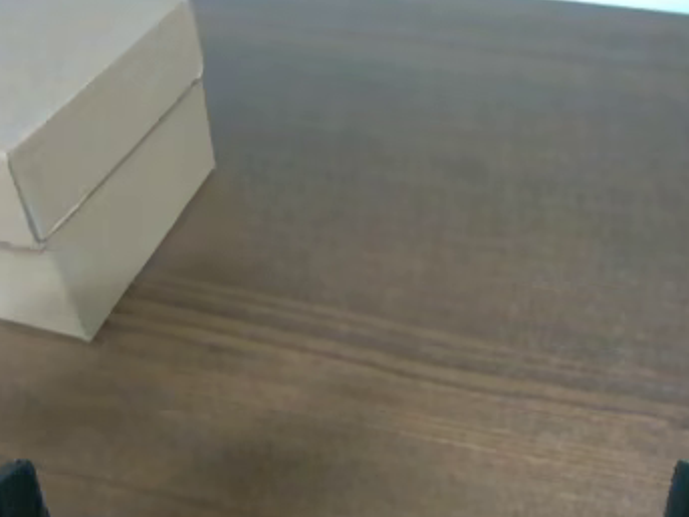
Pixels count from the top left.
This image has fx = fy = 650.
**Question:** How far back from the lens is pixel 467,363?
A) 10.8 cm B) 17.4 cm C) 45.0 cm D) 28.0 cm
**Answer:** D

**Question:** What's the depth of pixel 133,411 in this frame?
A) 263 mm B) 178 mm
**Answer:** A

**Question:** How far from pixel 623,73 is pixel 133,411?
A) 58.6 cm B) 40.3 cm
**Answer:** B

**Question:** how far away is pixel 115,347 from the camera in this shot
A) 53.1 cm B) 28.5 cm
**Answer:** B

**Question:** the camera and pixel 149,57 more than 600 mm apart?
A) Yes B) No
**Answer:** B

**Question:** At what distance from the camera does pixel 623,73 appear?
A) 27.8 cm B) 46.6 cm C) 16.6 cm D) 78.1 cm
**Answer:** B

